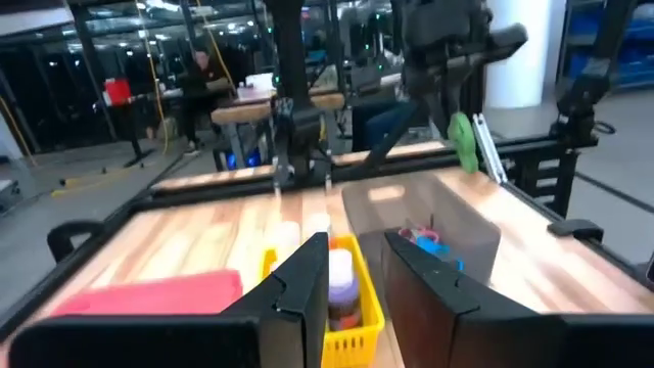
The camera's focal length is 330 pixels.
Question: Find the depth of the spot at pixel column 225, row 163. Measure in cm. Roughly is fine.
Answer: I'd estimate 263 cm.

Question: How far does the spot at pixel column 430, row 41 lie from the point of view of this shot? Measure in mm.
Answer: 306 mm from the camera.

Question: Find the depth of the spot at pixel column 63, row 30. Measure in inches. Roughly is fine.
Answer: Somewhere near 167 in.

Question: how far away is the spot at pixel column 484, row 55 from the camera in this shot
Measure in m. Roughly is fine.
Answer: Somewhere near 0.35 m.

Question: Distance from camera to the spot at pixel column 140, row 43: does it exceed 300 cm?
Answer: Yes

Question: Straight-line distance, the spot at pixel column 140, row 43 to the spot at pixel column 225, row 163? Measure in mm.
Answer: Straight line: 2839 mm.

